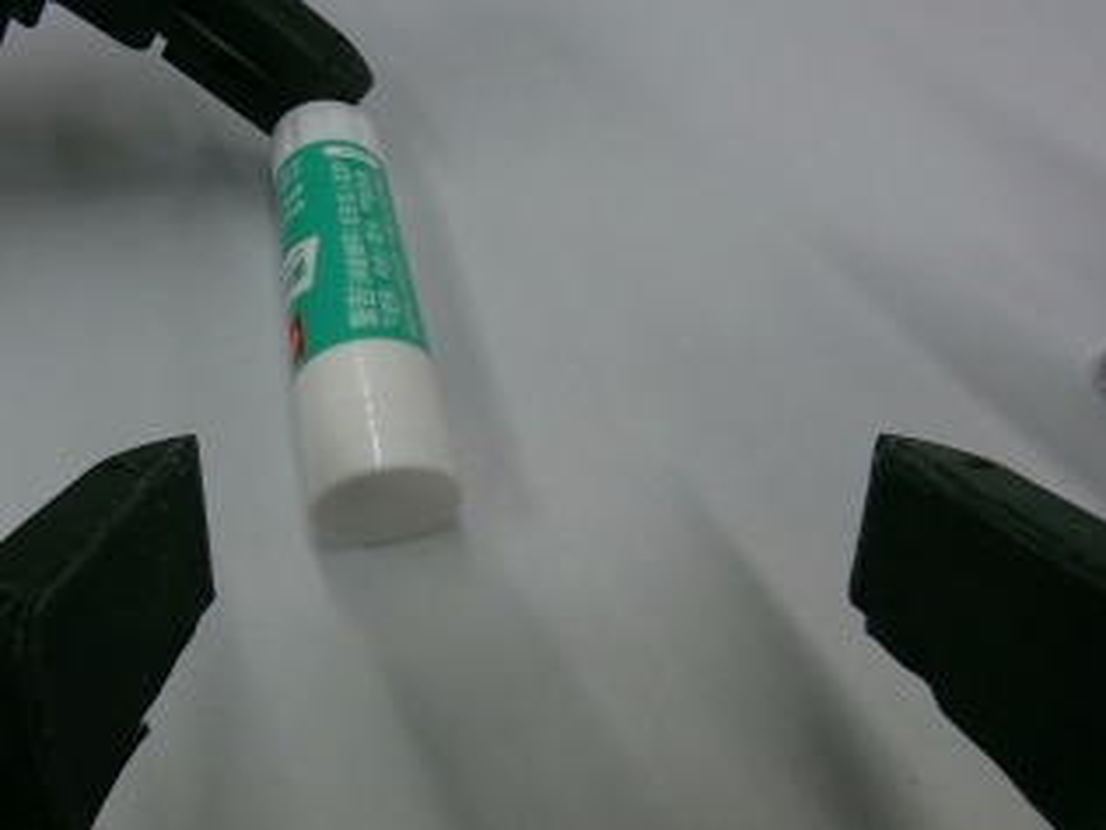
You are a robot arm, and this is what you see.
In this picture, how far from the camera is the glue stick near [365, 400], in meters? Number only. 0.122
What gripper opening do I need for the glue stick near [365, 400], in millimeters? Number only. 23
